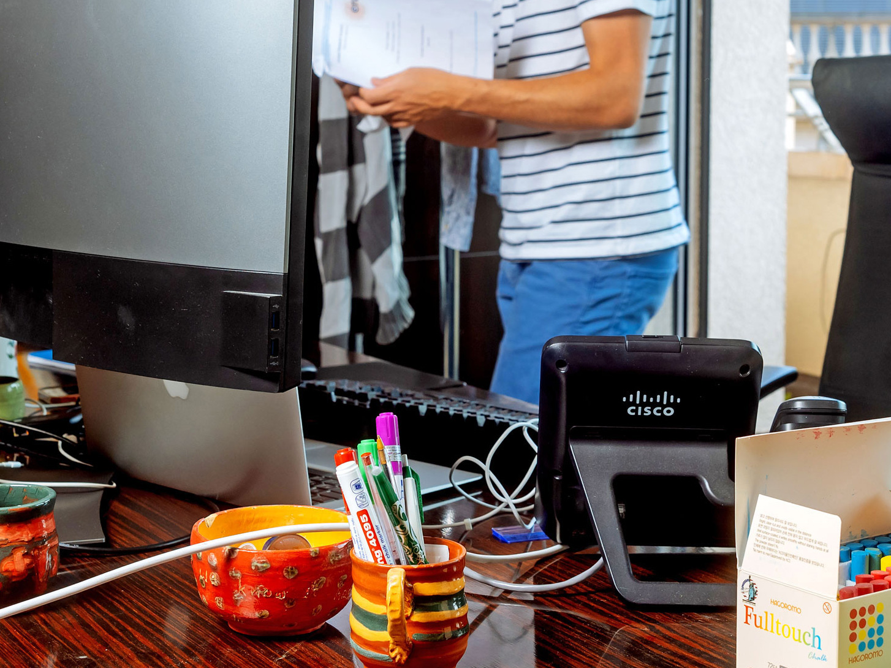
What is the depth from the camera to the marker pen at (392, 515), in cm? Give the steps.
Edges: (367, 455), (418, 564)
Actual size parallel to the image plane ≈ 6.8 cm
Size in the image = sqrt((418 - 367)^2 + (564 - 455)^2) = 120 px
Focal length ≈ 1150 px
Depth = focal length * actual size / size in the image = 1150 * 6.8 / 120 = 65.2 cm
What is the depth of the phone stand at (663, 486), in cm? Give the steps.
Edges: (649, 336), (649, 606)
Actual size parallel to the image plane ≈ 19.6 cm
Size in the image = 606 - 336 = 270 px
Depth = focal length * actual size / size in the image = 1150 * 19.6 / 270 = 83.5 cm
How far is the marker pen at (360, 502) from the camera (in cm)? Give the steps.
Edges: (350, 448), (376, 564)
Actual size parallel to the image plane ≈ 6.7 cm
Size in the image = sqrt((376 - 350)^2 + (564 - 448)^2) = 119 px
Depth = focal length * actual size / size in the image = 1150 * 6.7 / 119 = 64.7 cm
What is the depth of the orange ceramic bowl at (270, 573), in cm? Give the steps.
Edges: (192, 567), (350, 567)
Actual size parallel to the image plane ≈ 9.5 cm
Size in the image = 350 - 192 = 158 px
Depth = focal length * actual size / size in the image = 1150 * 9.5 / 158 = 69.1 cm
